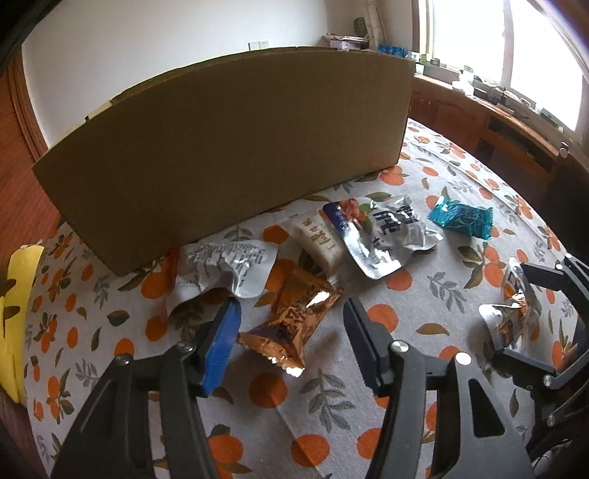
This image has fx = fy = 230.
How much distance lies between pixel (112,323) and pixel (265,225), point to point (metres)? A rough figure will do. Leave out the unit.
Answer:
0.15
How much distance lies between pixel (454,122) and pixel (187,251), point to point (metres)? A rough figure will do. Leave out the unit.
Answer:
1.42
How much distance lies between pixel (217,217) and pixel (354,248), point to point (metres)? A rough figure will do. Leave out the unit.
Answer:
0.10
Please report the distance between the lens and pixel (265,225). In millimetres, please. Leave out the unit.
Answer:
177
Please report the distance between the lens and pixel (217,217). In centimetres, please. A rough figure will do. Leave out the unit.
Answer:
16
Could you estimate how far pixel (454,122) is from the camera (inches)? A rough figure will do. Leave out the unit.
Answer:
35
